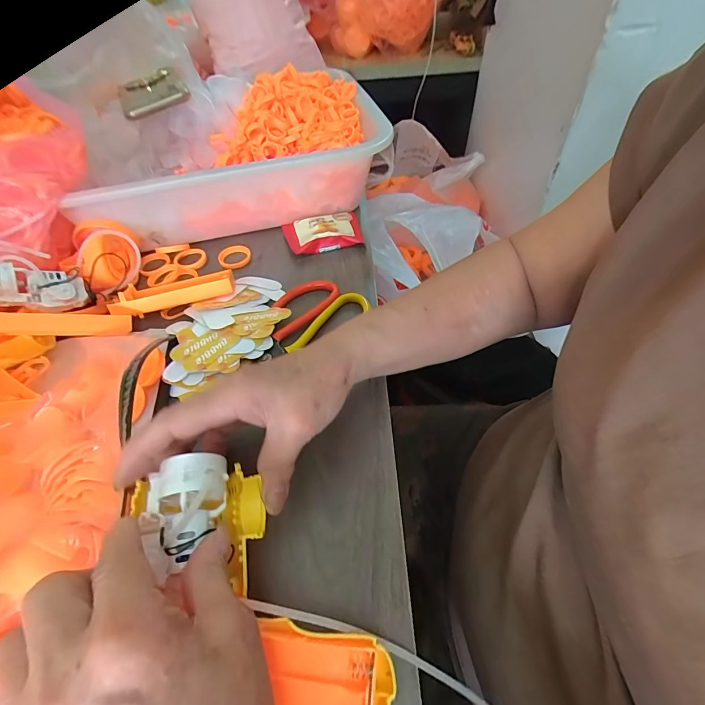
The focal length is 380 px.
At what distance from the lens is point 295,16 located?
651 millimetres

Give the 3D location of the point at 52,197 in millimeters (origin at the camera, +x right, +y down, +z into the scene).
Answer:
(-269, -139, 336)

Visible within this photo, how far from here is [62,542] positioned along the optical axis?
0.645 feet

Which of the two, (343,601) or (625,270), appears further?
(343,601)

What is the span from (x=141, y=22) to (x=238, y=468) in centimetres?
59.3

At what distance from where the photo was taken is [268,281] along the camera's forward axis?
38.4 cm

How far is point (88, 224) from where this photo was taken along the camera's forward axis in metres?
0.375

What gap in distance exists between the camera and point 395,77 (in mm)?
842

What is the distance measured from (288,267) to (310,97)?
218 mm

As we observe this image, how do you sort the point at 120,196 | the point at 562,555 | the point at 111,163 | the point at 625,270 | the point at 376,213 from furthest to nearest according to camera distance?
the point at 376,213
the point at 111,163
the point at 120,196
the point at 562,555
the point at 625,270

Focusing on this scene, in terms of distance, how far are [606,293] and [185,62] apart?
0.584 metres

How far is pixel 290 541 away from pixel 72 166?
1.263 feet

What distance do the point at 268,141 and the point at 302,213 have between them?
0.362ft

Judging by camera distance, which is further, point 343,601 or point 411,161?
point 411,161

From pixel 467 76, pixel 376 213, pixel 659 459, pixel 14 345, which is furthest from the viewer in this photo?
pixel 467 76

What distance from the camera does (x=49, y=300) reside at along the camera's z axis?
328 mm

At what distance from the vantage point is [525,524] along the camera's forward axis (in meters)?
0.230

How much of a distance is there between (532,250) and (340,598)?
26.5cm

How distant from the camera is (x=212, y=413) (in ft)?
0.667

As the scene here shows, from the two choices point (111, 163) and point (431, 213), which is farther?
point (431, 213)

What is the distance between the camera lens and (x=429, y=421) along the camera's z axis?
0.430 m

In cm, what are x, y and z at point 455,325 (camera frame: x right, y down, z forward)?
(7.6, -2.0, 27.5)

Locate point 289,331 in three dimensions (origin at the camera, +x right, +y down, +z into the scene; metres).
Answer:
(-0.056, -0.019, 0.331)
